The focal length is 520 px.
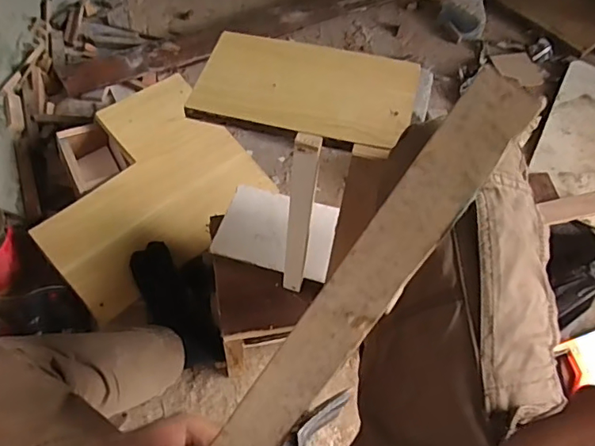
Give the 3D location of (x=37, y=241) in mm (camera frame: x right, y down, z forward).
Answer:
(-478, 33, 943)

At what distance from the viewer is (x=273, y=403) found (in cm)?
25.9

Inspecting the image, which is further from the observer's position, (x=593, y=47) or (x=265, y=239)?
(x=593, y=47)

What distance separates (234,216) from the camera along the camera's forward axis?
891 mm

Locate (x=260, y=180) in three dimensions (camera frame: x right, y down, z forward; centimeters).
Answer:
(-8.4, -9.7, 116.0)

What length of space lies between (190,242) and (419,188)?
87.9 centimetres

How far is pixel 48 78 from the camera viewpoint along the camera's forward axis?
133.7 centimetres

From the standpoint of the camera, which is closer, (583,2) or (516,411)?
(516,411)

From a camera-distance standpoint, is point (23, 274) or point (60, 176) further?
point (60, 176)

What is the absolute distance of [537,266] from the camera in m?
0.408

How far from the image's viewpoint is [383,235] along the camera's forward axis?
0.749ft

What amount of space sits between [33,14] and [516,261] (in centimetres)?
154.0

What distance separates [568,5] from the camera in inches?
62.08

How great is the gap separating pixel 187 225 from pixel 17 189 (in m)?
0.402

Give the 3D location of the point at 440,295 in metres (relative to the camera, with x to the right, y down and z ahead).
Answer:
(0.107, 0.055, 0.396)

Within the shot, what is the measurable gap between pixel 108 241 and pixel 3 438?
0.564 m

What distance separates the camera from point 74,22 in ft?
4.817

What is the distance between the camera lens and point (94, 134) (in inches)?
44.62

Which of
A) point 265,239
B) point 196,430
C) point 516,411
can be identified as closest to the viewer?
point 196,430

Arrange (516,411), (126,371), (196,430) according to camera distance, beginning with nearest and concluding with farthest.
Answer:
(196,430)
(516,411)
(126,371)

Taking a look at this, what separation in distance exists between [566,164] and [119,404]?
1.146m

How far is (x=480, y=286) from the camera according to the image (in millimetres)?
389

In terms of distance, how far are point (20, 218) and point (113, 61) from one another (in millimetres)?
483
